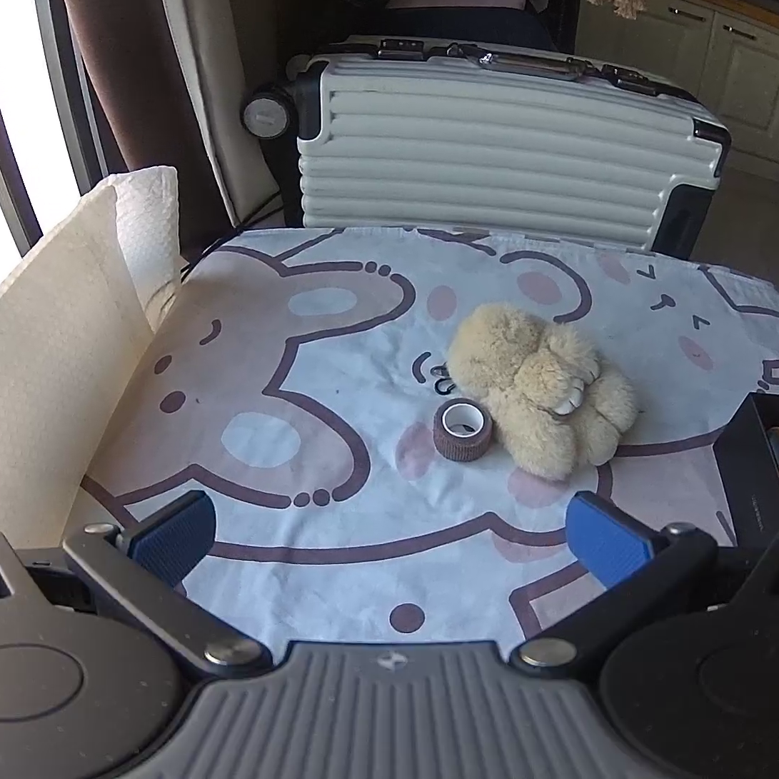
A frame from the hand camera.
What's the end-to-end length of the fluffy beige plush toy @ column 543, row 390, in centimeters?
I'd say 14.6 centimeters.
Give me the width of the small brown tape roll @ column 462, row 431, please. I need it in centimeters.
Maybe 4.3 centimeters.
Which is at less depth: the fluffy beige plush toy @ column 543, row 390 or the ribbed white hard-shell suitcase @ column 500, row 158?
The fluffy beige plush toy is the nearer one.
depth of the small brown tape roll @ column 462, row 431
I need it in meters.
Around 0.395 meters.
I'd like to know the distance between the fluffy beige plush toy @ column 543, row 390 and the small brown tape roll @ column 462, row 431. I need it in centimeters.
The distance is about 7.3 centimeters.
